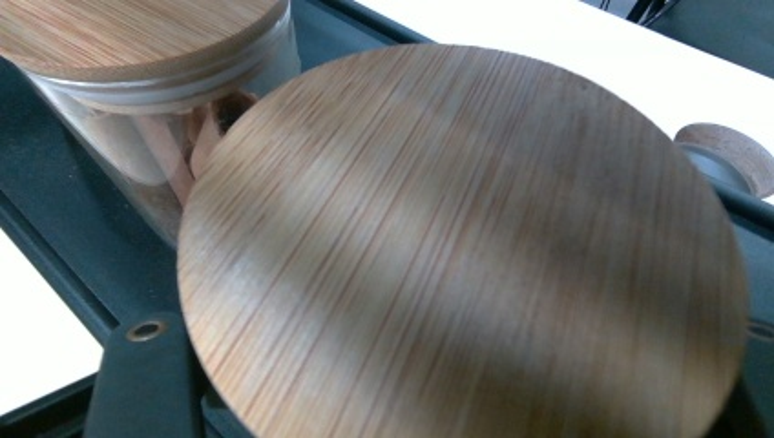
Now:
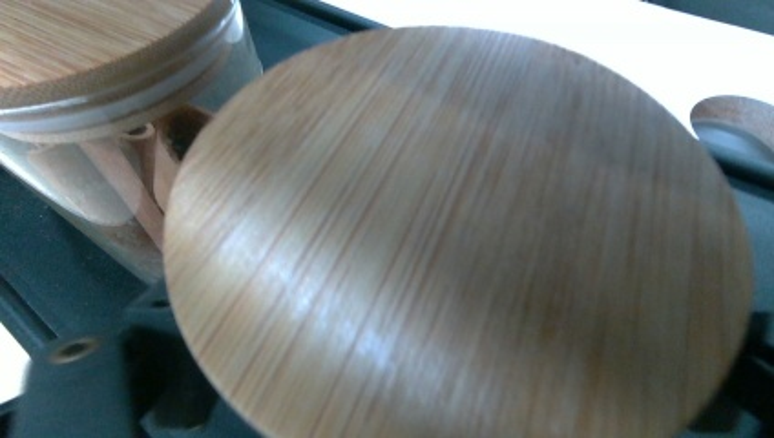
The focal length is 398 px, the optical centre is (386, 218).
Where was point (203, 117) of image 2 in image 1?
[248, 102]
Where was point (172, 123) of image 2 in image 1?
[224, 105]
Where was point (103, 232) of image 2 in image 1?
[140, 193]
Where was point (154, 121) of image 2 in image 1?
[212, 101]
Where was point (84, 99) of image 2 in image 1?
[163, 80]
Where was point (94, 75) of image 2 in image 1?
[177, 62]
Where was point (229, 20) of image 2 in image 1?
[282, 22]
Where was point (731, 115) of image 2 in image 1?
[711, 142]
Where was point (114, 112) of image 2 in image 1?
[181, 92]
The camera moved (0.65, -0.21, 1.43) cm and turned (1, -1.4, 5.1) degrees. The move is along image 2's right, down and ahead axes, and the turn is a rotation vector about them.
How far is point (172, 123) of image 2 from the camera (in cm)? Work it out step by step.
Match in image 1: (224, 105)
Lens distortion: small
Without the rotation = (224, 105) rotated by (-1, 1.4, -5.1) degrees = (227, 128)
Shift in x = 227 - 172 = 55 px
Pixels from centre = 227 - 386 = -159 px
Depth = (focal length * move right - pixels from centre * move ahead) / shift = (398 * 0.65 - (-159) * 1.43) / 55 = (258.7 - (-227.37)) / 55 = 486.07 / 55 = 8.8 cm
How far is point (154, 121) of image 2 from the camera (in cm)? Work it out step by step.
Match in image 1: (212, 101)
Lens distortion: small
Without the rotation = (212, 101) rotated by (-1, 1.4, -5.1) degrees = (215, 125)
Shift in x = 215 - 154 = 61 px
Pixels from centre = 215 - 386 = -171 px
Depth = (focal length * move right - pixels from centre * move ahead) / shift = (398 * 0.65 - (-171) * 1.43) / 61 = (258.7 - (-244.53)) / 61 = 503.23 / 61 = 8.2 cm
